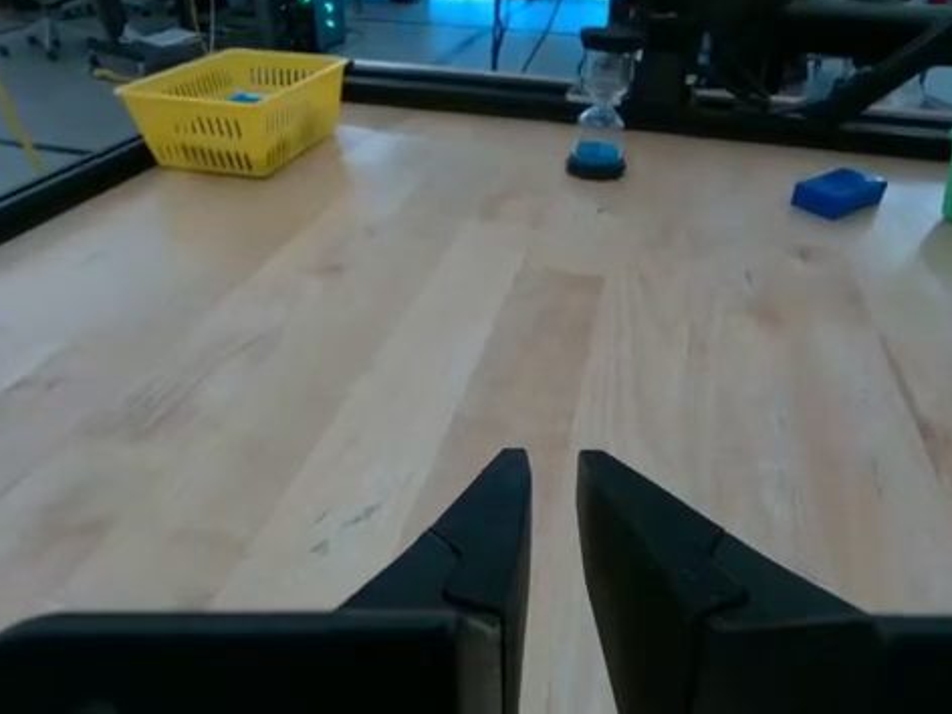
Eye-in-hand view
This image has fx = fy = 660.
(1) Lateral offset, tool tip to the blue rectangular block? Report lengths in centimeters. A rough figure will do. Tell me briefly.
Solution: Just about 23 centimetres right.
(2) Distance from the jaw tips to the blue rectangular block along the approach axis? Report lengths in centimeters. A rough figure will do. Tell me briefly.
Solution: About 36 centimetres along the axis.
